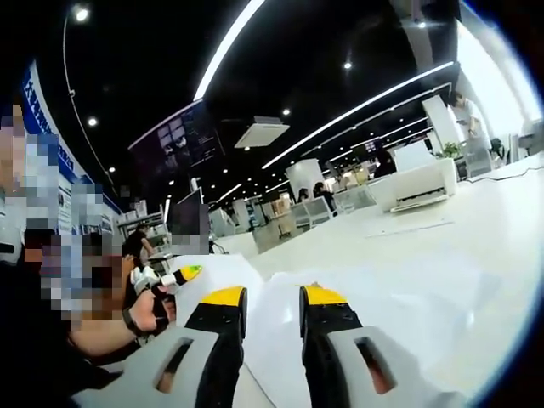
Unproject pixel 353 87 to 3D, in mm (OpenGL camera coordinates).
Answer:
(1634, 2427, -2770)

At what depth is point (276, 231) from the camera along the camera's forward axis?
17.070 feet

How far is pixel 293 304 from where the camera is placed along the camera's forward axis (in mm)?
278

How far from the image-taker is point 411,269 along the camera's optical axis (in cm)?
22.0

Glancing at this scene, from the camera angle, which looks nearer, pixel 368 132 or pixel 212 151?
pixel 212 151

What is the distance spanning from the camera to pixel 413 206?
1.720ft

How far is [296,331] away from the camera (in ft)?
0.658

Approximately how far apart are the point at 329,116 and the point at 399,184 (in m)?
3.961

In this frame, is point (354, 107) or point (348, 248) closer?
point (348, 248)

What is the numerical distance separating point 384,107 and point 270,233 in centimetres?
499.9

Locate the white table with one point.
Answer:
[450,217]

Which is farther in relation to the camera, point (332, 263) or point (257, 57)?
point (257, 57)

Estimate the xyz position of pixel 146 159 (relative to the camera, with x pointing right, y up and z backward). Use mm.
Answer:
(-731, 274, -826)

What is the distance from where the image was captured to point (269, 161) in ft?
17.150

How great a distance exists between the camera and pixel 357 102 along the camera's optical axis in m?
3.356

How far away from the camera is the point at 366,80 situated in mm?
2528

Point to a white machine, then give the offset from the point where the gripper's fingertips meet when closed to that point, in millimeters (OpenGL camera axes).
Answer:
(420, 183), offset (598, 152, -421)

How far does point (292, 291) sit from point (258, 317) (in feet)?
0.318

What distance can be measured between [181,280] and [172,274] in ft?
0.078
